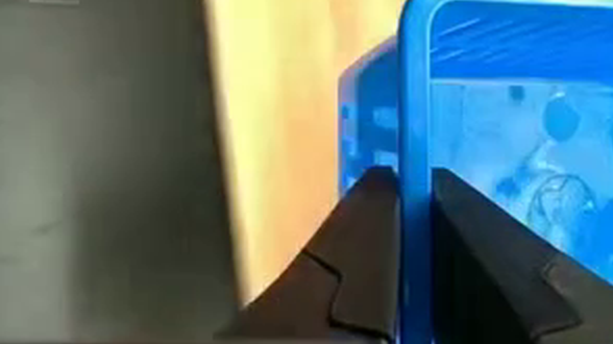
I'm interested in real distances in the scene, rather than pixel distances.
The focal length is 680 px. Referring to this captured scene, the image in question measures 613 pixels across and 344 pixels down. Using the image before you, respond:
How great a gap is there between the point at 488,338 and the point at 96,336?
19.6 cm

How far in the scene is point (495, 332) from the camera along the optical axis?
6.9 centimetres

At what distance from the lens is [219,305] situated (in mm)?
248

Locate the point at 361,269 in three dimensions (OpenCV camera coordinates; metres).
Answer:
(0.006, 0.010, 0.073)

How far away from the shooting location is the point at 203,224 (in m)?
0.25

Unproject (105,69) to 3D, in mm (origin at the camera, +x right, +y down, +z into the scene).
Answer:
(-69, -36, 239)

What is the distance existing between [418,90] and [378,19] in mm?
125

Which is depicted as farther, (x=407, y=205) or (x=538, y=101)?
(x=538, y=101)

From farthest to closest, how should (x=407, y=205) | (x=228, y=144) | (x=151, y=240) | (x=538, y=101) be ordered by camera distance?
(x=151, y=240) > (x=228, y=144) > (x=538, y=101) > (x=407, y=205)

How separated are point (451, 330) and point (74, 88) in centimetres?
18.7

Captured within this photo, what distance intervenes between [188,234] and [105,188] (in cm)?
3.2

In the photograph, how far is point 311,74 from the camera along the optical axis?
20.9 cm

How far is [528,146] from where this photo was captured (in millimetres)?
161

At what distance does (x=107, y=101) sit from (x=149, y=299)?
69mm

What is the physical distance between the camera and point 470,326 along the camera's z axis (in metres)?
0.08

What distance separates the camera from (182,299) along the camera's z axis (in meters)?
0.25

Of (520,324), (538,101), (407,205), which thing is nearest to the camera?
(520,324)

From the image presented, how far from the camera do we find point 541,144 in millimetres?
162

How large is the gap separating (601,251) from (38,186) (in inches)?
6.99

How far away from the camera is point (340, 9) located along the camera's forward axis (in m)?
0.21

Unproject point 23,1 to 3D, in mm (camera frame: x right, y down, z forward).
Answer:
(-96, -59, 234)

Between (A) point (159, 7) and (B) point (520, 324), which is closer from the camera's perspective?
(B) point (520, 324)

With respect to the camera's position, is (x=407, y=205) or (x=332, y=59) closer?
(x=407, y=205)
